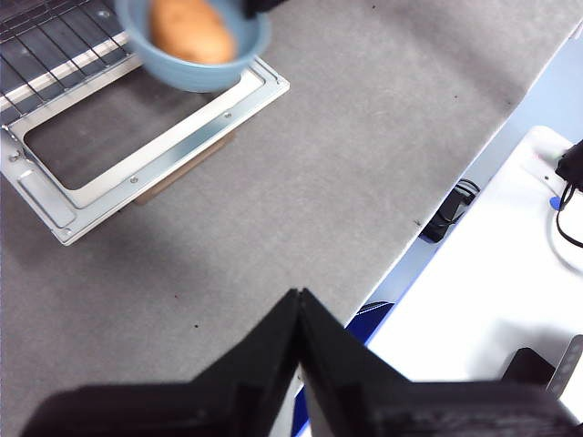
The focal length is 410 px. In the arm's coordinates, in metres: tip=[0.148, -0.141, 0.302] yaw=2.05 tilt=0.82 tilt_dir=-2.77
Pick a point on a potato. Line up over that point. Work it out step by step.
Potato: pixel (191, 30)
Going straight down, the gripper lands at: (265, 388)
Offset right in the image ≈ -0.075 m
Offset up in the image ≈ 0.267 m
Image right, in the arm's axes = (cos(yaw), sin(yaw)) = (cos(2.05), sin(2.05)) = (-0.461, 0.887)
Image up, in the arm's axes = (-sin(yaw), cos(yaw)) = (-0.887, -0.461)
Move = offset right × image right + offset up × image up = -0.075 × (-0.461, 0.887) + 0.267 × (-0.887, -0.461) = (-0.202, -0.190) m
Target = tip + move = (0.148, -0.141) + (-0.202, -0.190) = (-0.054, -0.331) m
Length of the move = √((-0.202)² + (-0.190)²) = 0.277 m
Lined up to begin with (within 0.02 m)? 0.277 ≥ 0.02, so no
